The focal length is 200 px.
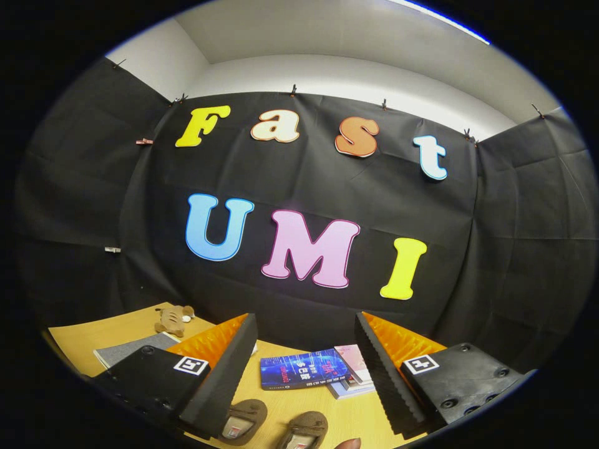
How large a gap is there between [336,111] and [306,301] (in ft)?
3.382

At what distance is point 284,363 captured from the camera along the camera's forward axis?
51.1cm

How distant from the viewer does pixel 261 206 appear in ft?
2.777

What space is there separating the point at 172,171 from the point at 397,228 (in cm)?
116.1

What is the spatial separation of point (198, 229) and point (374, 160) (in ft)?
2.854

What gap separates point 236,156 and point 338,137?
1.571ft

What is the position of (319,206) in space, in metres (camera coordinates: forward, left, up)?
(0.826, -0.079, 0.083)

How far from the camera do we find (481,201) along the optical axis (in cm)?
74.4

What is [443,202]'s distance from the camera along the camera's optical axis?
31.18 inches

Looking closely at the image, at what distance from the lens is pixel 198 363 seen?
0.060 metres

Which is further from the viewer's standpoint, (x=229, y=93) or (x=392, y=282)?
(x=229, y=93)

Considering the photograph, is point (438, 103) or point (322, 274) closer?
point (322, 274)

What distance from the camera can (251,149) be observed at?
876mm

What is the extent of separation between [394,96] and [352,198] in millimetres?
861

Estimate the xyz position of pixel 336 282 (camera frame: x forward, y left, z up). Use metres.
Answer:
(0.794, -0.147, -0.270)

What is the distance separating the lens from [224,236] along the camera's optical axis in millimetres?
853

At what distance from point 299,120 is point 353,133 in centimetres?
26.8

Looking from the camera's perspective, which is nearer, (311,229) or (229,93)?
(311,229)

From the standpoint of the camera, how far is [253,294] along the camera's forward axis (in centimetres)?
82.0

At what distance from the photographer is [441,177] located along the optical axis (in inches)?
31.17

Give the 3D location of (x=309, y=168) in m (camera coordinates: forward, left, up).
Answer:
(0.842, -0.039, 0.273)
